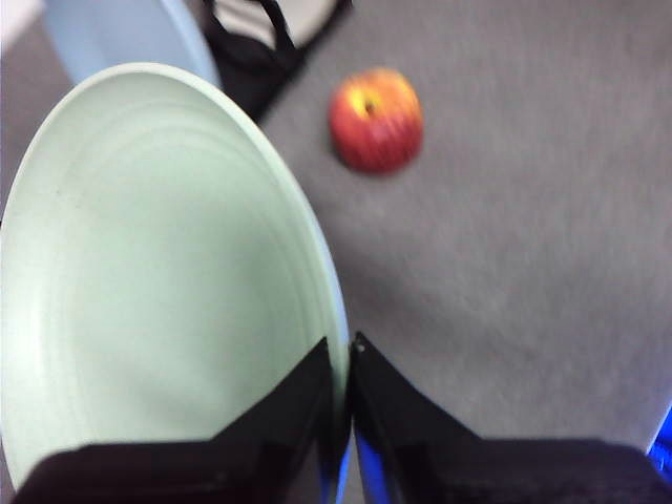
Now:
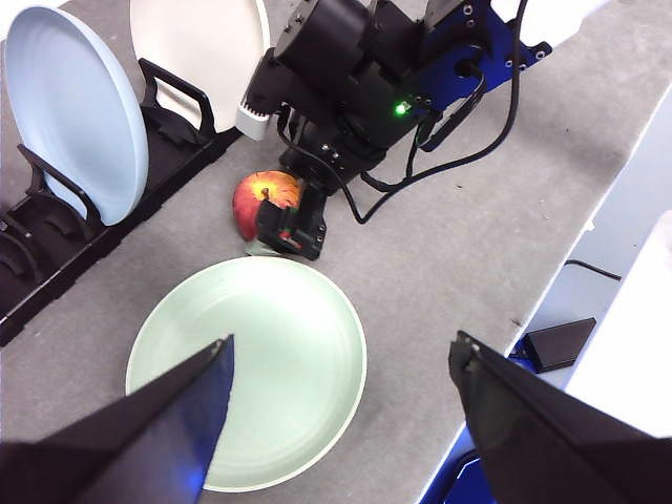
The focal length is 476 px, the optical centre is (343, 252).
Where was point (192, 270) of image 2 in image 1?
hidden
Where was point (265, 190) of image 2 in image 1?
[368, 105]
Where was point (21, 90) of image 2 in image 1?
[73, 46]
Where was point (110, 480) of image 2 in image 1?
on the gripper
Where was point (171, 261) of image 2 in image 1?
hidden
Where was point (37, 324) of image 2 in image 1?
hidden
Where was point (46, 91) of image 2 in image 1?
[99, 40]
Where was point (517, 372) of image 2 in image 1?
on the gripper
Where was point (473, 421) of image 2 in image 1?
on the gripper
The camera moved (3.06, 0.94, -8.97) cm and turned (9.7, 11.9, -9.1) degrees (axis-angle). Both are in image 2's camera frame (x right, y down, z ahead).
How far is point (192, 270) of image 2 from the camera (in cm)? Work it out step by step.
Match in image 1: hidden, so can't triangulate
Estimated depth ≈ 48.0 cm
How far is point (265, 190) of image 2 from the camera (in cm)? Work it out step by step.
Match in image 1: (368, 105)
Lens distortion: small
With the camera's turn undone = (368, 105) rotated by (-9.7, -11.9, 9.1) degrees = (286, 187)
Shift in x = 286 - 265 = 21 px
Pixels from centre = 286 - 343 = -57 px
Depth = (focal length · move right - pixels from centre · move ahead) / shift = (476 · 3.06 - (-57) · (-8.97)) / 21 = (1456.56 - 511.29) / 21 = 945.27 / 21 = 45.0 cm
